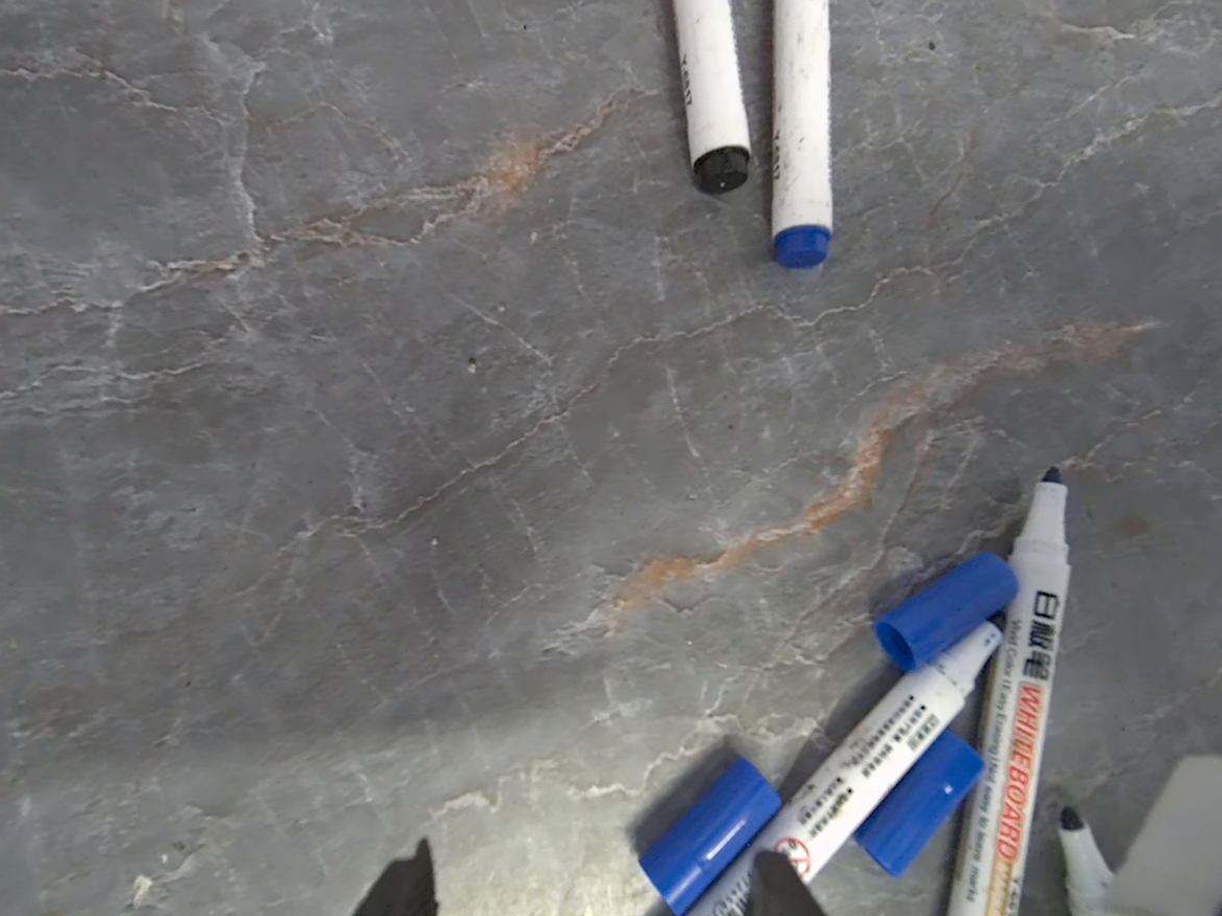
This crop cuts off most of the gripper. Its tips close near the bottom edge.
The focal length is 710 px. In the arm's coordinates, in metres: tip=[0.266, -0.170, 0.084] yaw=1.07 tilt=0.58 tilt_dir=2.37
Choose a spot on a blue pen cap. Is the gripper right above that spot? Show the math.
Blue pen cap: at (927, 795)
Where the gripper would land: (511, 761)
Gap right in the image ≈ 0.099 m
Gap up in the image ≈ -0.010 m
Image right, in the arm's axes = (cos(yaw), sin(yaw)) = (cos(1.07), sin(1.07)) = (0.480, 0.877)
Image up, in the arm's axes = (-sin(yaw), cos(yaw)) = (-0.877, 0.480)
Move = gap right * image right + gap up * image up = 0.099 * (0.480, 0.877) + (-0.010) * (-0.877, 0.480) = (0.056, 0.082) m
Target = tip + move = (0.266, -0.170) + (0.056, 0.082) = (0.322, -0.088) m
Length of the move = sqrt(0.056^2 + 0.082^2) = 0.099 m
Lined up (within 0.02 m)? 0.099 >= 0.02, so no
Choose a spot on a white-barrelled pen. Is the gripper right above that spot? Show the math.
White-barrelled pen: at (703, 15)
Where the gripper would land: (511, 761)
Gap right in the image ≈ 0.042 m
Gap up in the image ≈ 0.164 m
Image right, in the arm's axes = (cos(yaw), sin(yaw)) = (cos(1.07), sin(1.07)) = (0.480, 0.877)
Image up, in the arm's axes = (-sin(yaw), cos(yaw)) = (-0.877, 0.480)
Move = gap right * image right + gap up * image up = 0.042 * (0.480, 0.877) + 0.164 * (-0.877, 0.480) = (-0.124, 0.116) m
Target = tip + move = (0.266, -0.170) + (-0.124, 0.116) = (0.142, -0.054) m
Length of the move = sqrt((-0.124)^2 + 0.116^2) = 0.170 m
Lined up (within 0.02 m)? 0.170 >= 0.02, so no
